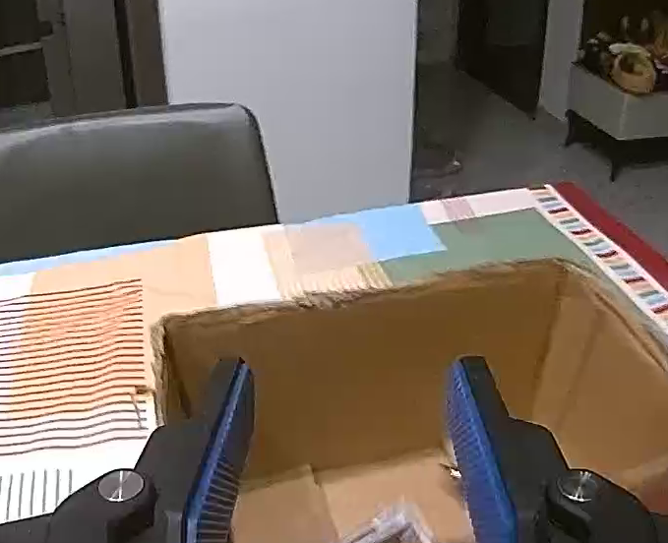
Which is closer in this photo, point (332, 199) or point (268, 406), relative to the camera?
point (268, 406)

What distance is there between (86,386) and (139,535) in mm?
420

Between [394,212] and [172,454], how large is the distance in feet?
1.950

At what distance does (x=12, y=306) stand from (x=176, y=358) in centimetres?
33.4

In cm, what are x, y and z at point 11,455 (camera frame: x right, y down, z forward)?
(-24.0, 14.2, 39.1)

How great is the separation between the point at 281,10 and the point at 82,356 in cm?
101.0

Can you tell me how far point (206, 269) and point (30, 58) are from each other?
290.6 centimetres

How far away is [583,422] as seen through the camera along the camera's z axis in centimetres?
33.8

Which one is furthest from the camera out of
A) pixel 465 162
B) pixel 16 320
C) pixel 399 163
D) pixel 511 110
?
pixel 511 110

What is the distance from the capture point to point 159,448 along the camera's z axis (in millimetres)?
94

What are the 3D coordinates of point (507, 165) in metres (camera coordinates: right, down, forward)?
(0.713, -0.429, 2.394)

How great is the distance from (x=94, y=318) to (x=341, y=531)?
0.306 m

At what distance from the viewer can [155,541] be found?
0.248ft

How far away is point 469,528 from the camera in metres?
0.347

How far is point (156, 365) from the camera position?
0.863ft

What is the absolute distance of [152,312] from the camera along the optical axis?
1.747 feet

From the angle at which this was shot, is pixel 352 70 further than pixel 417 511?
Yes

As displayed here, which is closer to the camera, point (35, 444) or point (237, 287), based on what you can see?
point (35, 444)

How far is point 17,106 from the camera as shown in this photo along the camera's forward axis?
2.912 m

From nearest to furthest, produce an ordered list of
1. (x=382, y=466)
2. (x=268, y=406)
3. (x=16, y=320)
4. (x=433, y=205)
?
(x=268, y=406) < (x=382, y=466) < (x=16, y=320) < (x=433, y=205)

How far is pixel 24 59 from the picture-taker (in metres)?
2.799

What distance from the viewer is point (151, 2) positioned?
1.162 m

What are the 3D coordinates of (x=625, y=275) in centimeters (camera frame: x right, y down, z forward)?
(29.4, 0.9, 56.3)
